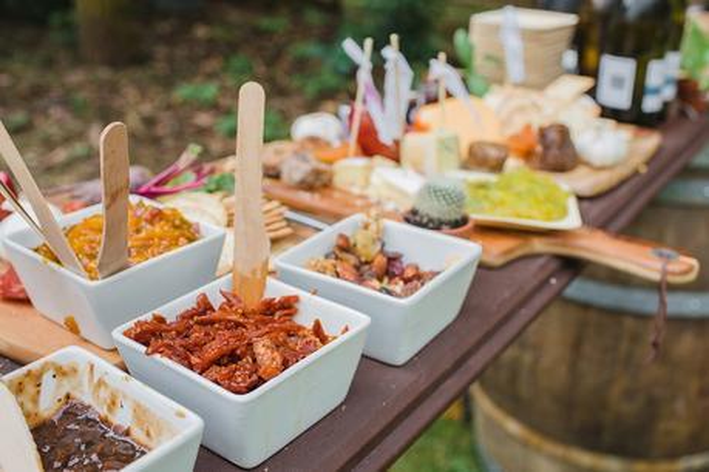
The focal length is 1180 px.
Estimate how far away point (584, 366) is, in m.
1.31
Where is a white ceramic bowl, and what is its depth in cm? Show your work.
Pixel: (386, 309)
Edges: (275, 266), (464, 296)
Apparent size = √((464 − 275)² + (296 − 266)²) = 191 px
Real size ≈ 12.6 cm
Distance from the camera = focal length × real size / apparent size = 1180 × 12.6 / 191 = 77.8 cm
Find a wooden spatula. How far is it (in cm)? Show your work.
Pixel: (249, 199)
Edges: (249, 82), (249, 307)
Apparent size = 307 − 82 = 225 px
Real size ≈ 14.1 cm
Distance from the camera = focal length × real size / apparent size = 1180 × 14.1 / 225 = 73.9 cm
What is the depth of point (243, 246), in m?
0.75
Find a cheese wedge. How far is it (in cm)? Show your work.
Pixel: (462, 121)
Edges: (416, 113), (501, 128)
Apparent size = √((501 − 416)² + (128 − 113)²) = 86 px
Real size ≈ 8.5 cm
Distance from the camera = focal length × real size / apparent size = 1180 × 8.5 / 86 = 116.6 cm
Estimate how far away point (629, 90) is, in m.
1.27
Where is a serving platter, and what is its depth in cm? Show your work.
Pixel: (512, 239)
Edges: (264, 190), (697, 270)
Apparent size = √((697 − 264)² + (270 − 190)²) = 440 px
Real size ≈ 35.2 cm
Distance from the camera = focal length × real size / apparent size = 1180 × 35.2 / 440 = 94.4 cm
